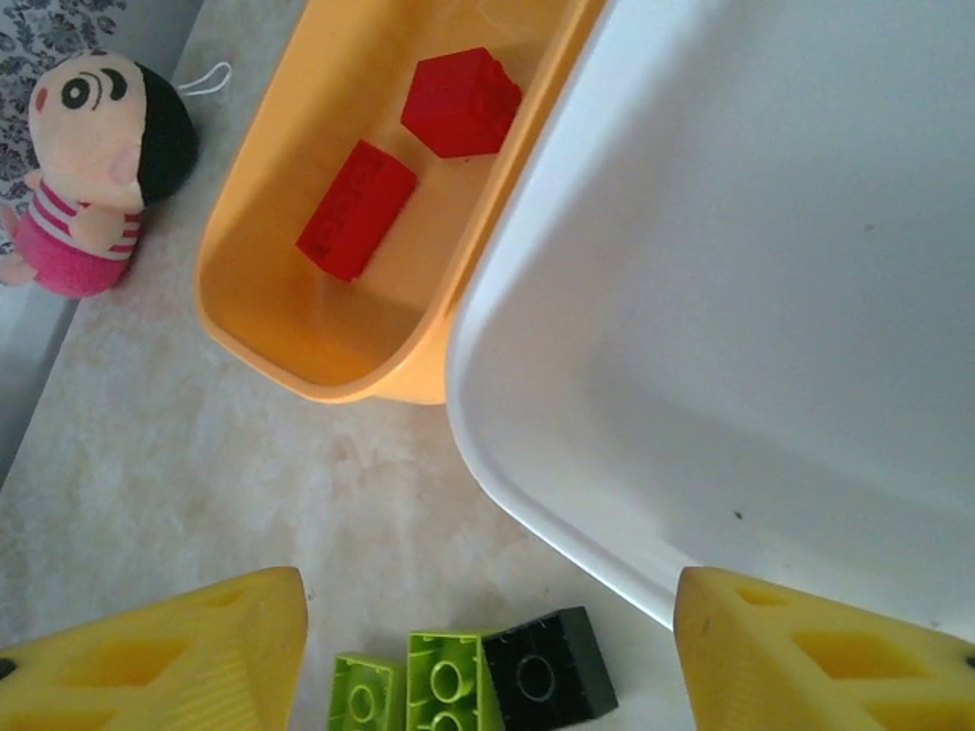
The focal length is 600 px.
The pink plush doll, compared to the orange-yellow rounded plastic tray located at (332, 341), appears on the left side in the image.
The pink plush doll is the target; the vertical direction the orange-yellow rounded plastic tray located at (332, 341) needs to travel in the image is up.
